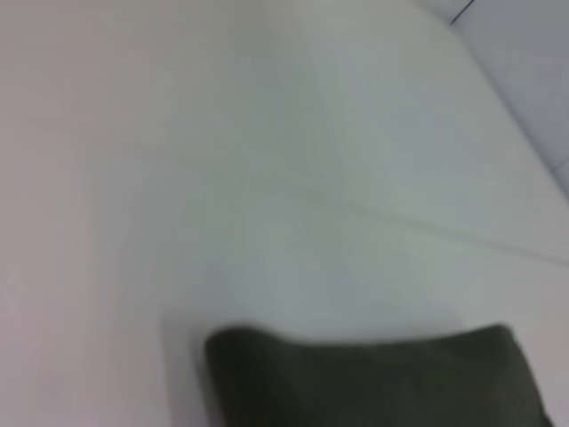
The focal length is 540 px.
how far is it the spot at x=473, y=271 to the spot at x=165, y=157
[meters] Tell me briefly.
Answer:
Roughly 0.326 m.
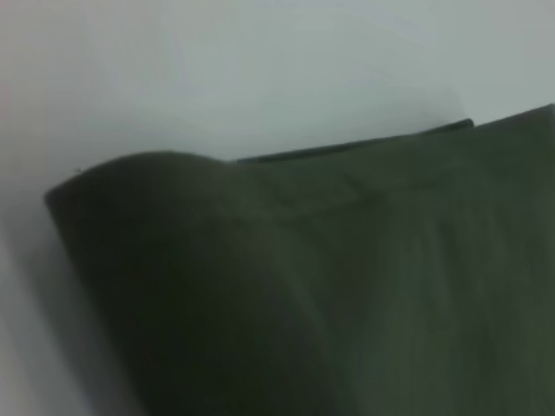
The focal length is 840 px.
how far is it the spot at x=75, y=215 to the spot at x=52, y=57
[meters] Tell me briefly.
Answer:
Roughly 0.043 m.
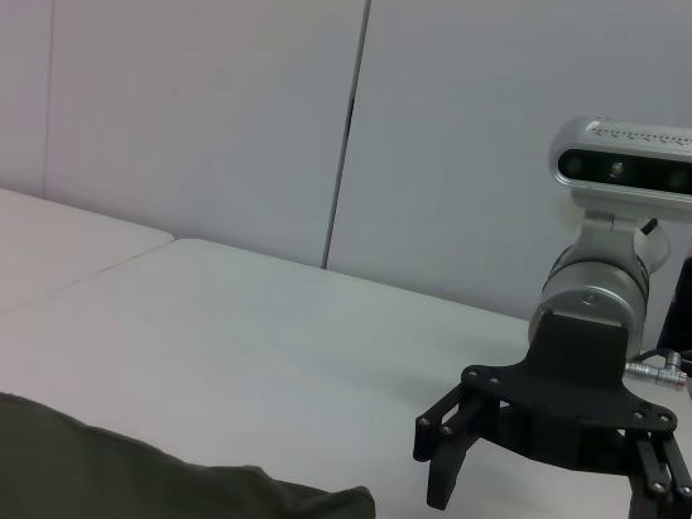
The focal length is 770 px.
how far is it the spot at x=9, y=422 to the spot at x=688, y=399
[meters] Tell me briefly.
Answer:
Roughly 0.601 m.
